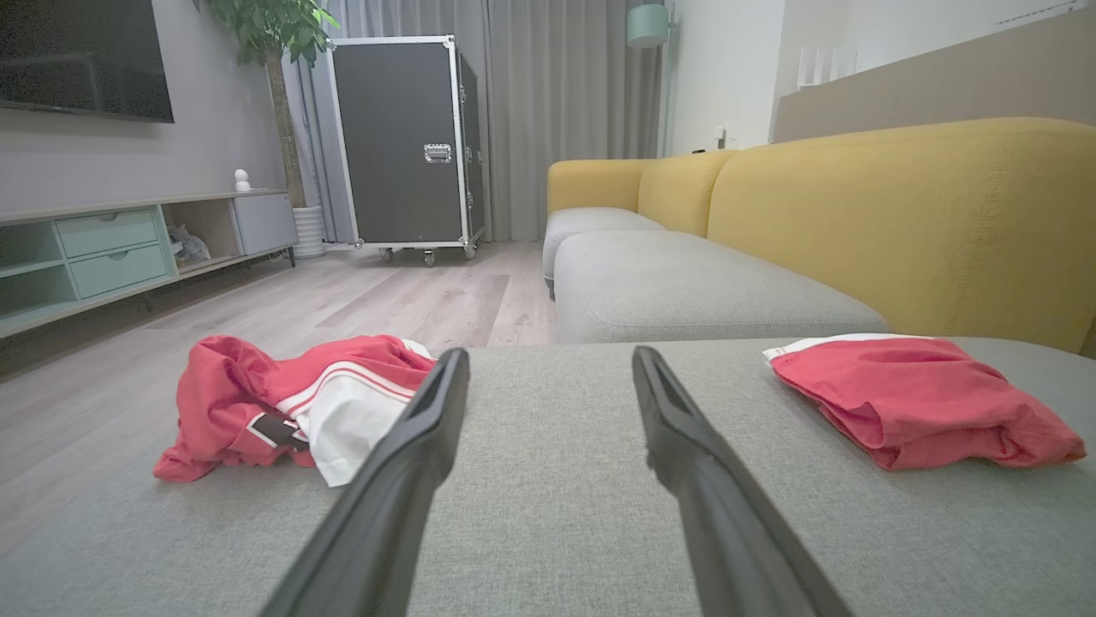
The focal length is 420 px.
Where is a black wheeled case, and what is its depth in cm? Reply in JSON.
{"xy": [403, 137], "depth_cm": 248.0}
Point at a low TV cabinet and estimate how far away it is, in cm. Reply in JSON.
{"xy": [120, 248], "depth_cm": 159.0}
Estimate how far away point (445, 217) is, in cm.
264.9
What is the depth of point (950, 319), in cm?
69.0
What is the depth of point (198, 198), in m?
1.991
